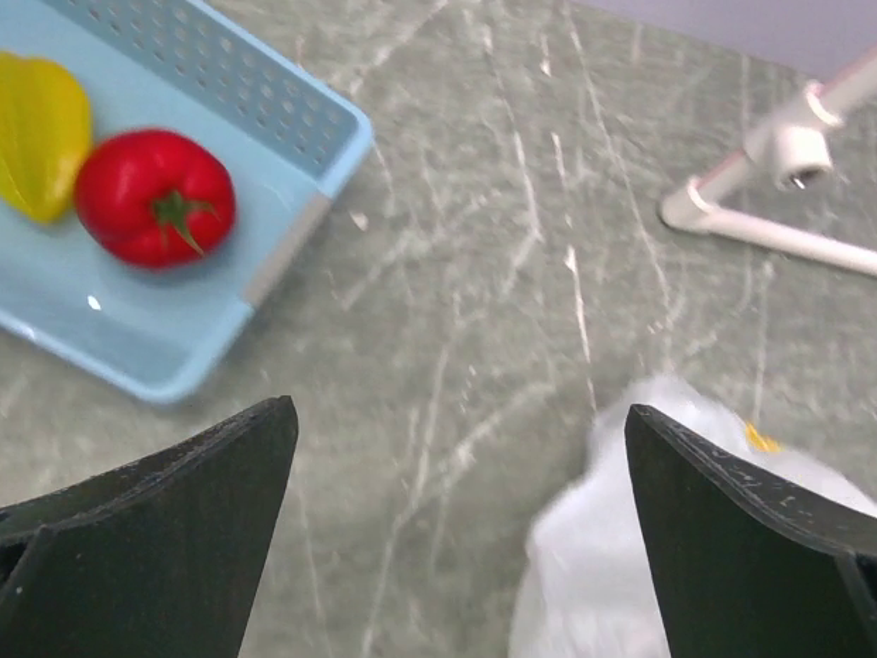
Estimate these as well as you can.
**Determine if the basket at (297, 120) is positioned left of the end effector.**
yes

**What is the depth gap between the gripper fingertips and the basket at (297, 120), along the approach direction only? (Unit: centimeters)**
27.7 centimeters

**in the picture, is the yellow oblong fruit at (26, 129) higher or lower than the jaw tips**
higher

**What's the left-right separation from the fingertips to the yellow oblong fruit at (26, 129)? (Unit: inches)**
left 9.6 inches

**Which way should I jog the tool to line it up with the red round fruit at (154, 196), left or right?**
left

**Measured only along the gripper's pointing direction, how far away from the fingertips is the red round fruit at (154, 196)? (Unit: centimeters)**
19.0 centimeters

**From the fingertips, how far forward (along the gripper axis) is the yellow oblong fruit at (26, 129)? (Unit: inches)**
8.4 inches

